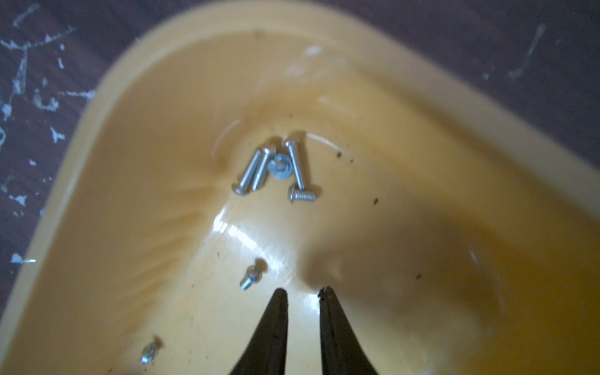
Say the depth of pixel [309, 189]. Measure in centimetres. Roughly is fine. Roughly 11 centimetres.
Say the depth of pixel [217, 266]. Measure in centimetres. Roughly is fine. Roughly 12 centimetres.
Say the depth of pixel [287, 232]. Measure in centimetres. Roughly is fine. Roughly 11 centimetres.
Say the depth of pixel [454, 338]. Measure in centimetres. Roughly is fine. Roughly 10 centimetres.
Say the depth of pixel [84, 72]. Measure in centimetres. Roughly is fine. Roughly 13 centimetres.
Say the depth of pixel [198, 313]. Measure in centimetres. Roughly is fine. Roughly 13 centimetres.
